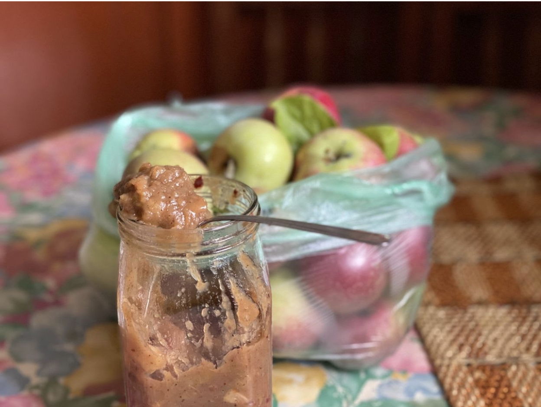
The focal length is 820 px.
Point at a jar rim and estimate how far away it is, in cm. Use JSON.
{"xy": [198, 232], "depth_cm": 47.2}
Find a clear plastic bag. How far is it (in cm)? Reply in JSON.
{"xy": [311, 264], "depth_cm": 57.5}
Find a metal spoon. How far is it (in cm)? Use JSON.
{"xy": [307, 228], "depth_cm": 48.4}
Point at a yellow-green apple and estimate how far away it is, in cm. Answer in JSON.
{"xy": [337, 153], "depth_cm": 62.3}
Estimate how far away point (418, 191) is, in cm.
61.0
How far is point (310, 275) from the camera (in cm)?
57.5
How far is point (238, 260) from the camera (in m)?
0.498
